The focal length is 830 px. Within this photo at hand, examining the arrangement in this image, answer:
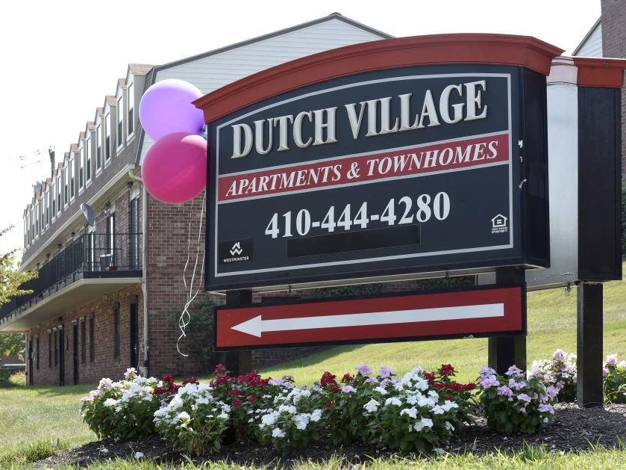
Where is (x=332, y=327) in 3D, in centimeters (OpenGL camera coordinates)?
(18, -85, -771)

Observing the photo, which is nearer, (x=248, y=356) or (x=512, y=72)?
(x=512, y=72)

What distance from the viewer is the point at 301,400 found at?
23.1ft

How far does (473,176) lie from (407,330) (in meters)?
1.46

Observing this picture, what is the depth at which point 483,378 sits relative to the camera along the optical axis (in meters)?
6.64

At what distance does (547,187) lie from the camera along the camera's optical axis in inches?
281

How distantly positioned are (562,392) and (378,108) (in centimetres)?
329

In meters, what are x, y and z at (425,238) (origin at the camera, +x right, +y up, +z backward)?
(1.00, -0.03, -7.37)

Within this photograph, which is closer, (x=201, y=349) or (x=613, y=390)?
(x=613, y=390)

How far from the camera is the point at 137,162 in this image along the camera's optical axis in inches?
840

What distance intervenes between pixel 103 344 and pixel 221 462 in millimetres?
20499

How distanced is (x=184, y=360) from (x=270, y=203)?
1351 centimetres

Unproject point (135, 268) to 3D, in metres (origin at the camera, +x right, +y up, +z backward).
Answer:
(-4.70, -0.89, -22.17)

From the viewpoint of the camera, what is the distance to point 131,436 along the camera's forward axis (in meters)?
8.15

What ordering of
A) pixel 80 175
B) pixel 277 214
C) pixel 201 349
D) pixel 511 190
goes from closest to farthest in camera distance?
pixel 511 190, pixel 277 214, pixel 201 349, pixel 80 175

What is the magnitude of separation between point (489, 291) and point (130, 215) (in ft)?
58.2

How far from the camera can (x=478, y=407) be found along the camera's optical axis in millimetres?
6920

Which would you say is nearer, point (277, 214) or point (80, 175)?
point (277, 214)

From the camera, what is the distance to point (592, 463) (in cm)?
509

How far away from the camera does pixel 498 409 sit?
653 cm

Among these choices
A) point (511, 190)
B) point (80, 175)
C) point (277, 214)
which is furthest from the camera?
point (80, 175)

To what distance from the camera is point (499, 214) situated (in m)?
7.01

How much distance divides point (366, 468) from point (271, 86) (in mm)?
4308
